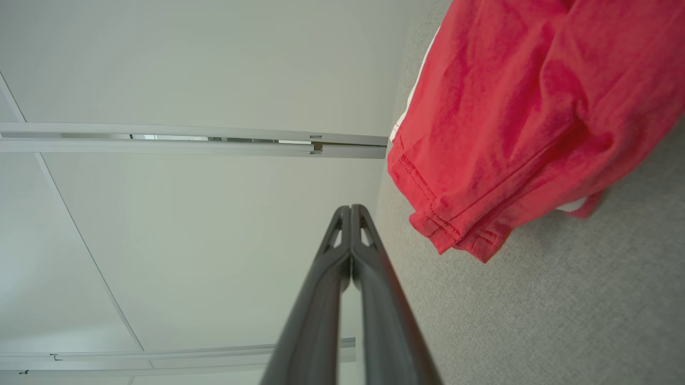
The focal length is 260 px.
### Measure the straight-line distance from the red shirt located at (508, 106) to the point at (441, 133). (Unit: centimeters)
Somewhere around 4.2 centimeters.

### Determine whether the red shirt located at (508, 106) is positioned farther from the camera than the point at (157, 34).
no

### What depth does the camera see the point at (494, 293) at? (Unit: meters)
0.203 meters from the camera.

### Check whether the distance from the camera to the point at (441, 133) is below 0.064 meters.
no

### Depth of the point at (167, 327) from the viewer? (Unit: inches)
45.0 inches or so.

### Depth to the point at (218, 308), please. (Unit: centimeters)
It's about 110.9 centimeters away.

